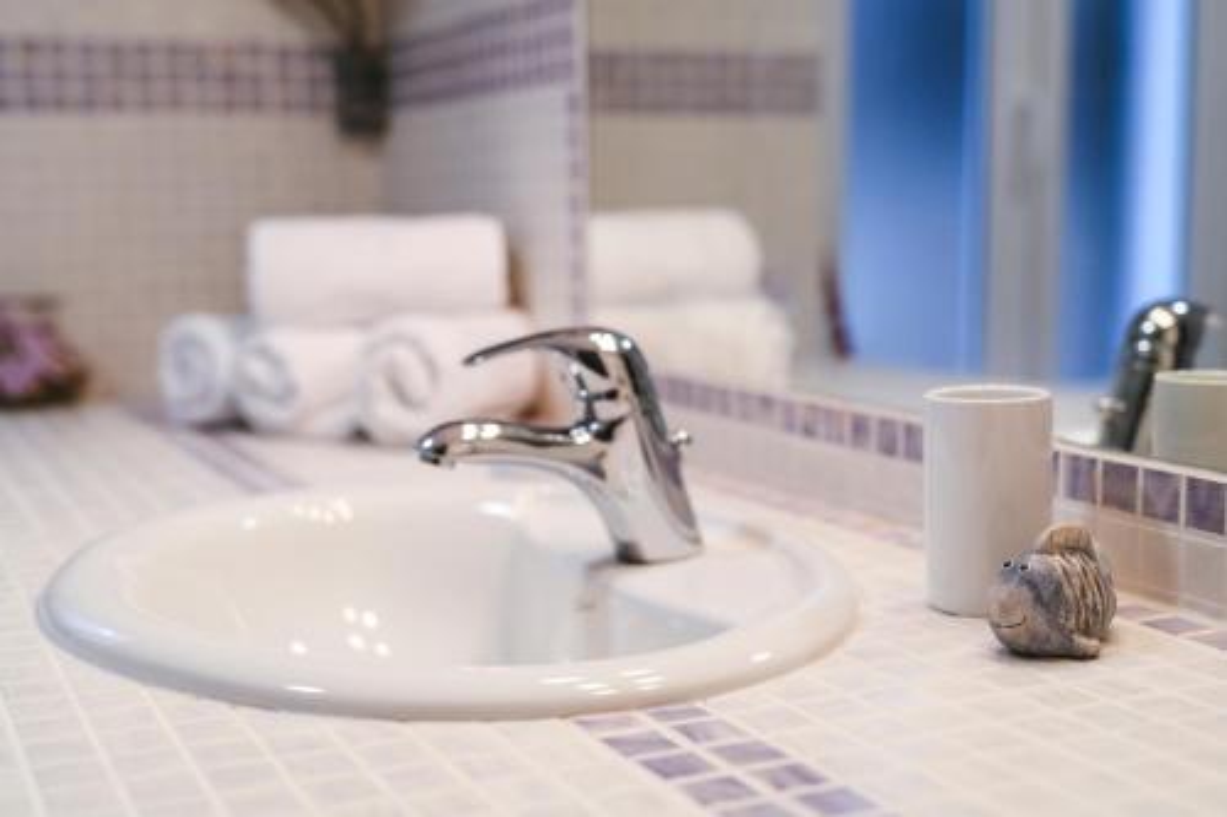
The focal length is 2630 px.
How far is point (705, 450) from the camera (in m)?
1.936
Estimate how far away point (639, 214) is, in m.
2.032
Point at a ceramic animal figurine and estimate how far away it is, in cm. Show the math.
Position in the image: (1053, 597)
Edges: (1017, 651), (1093, 538)
Size in pixels = √((1093 - 1017)² + (651 - 538)²) = 136 px
Actual size ≈ 7.0 cm
Distance from the camera = focal length · actual size / size in pixels = 2630 · 7.0 / 136 = 135.4 cm
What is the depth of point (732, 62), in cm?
192.0
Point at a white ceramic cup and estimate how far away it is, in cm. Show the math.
Position in the image: (982, 487)
Edges: (960, 614), (1002, 386)
Size in pixels = √((1002 - 960)² + (614 - 386)²) = 232 px
Actual size ≈ 12.7 cm
Distance from the camera = focal length · actual size / size in pixels = 2630 · 12.7 / 232 = 144.0 cm
